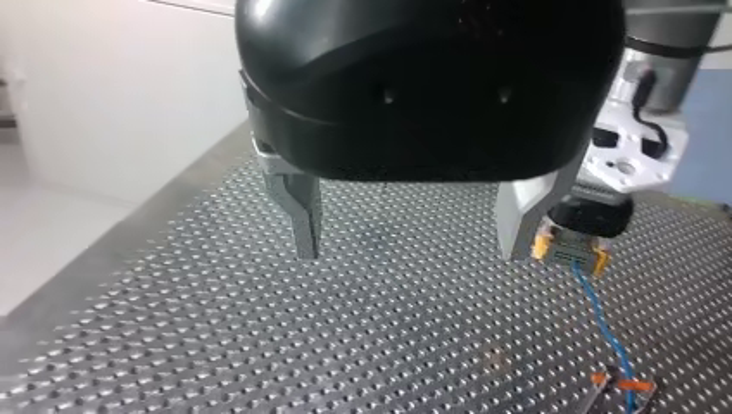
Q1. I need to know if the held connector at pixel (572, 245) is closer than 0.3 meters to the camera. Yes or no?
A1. No.

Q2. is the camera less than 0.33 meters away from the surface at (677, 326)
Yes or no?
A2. No.

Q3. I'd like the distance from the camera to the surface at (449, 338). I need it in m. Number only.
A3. 0.506

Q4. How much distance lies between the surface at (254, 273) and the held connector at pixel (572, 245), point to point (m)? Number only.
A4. 0.317

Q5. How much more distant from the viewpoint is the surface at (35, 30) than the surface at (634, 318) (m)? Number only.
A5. 0.911

